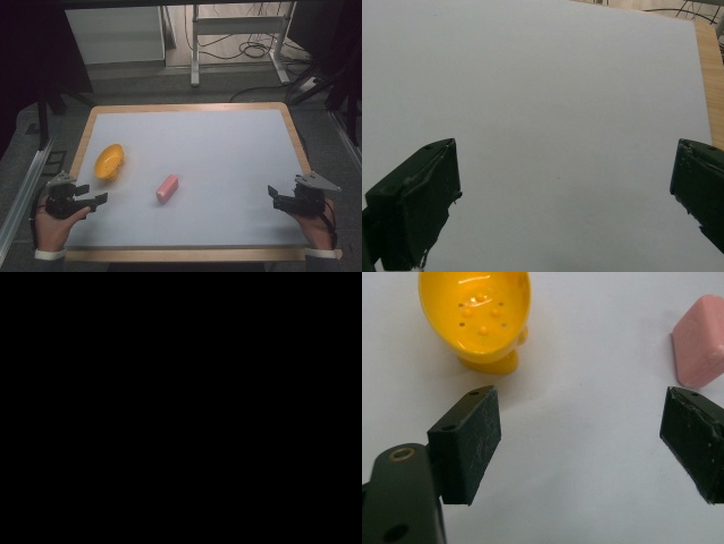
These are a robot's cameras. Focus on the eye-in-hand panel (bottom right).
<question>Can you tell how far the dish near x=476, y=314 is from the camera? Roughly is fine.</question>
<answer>19 cm</answer>
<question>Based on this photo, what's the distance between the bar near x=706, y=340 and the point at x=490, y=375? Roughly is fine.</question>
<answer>18 cm</answer>
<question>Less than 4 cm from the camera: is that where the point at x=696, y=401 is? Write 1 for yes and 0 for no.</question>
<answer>0</answer>
